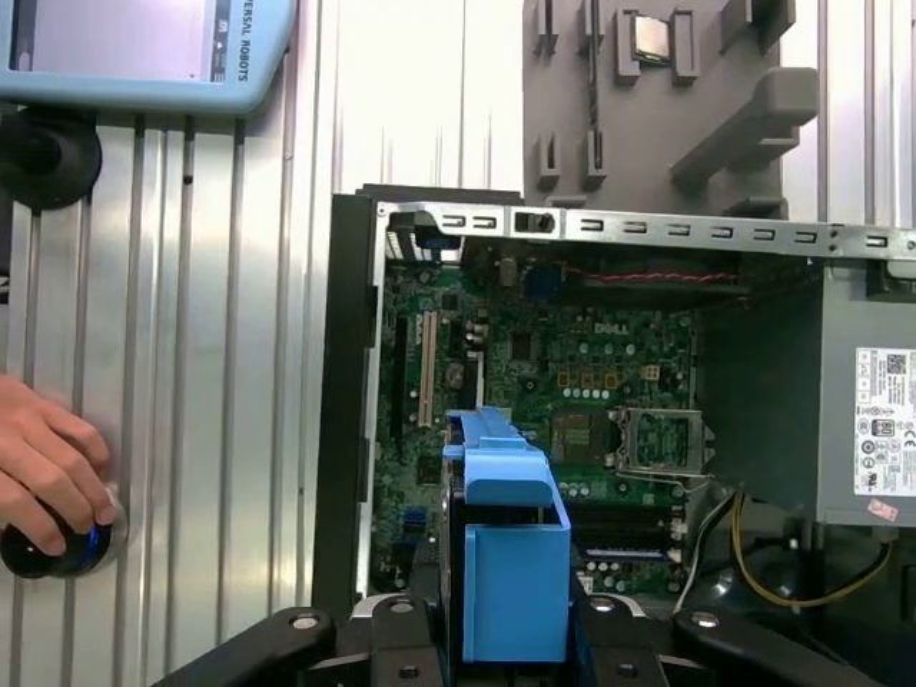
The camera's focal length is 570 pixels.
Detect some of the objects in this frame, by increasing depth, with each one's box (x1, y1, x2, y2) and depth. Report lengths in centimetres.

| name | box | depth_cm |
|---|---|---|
| black round knob | [0, 507, 126, 580] | 41.2 |
| green motherboard | [371, 266, 694, 594] | 42.7 |
| light blue teach pendant | [0, 0, 296, 116] | 43.1 |
| black round knob | [0, 107, 102, 210] | 43.5 |

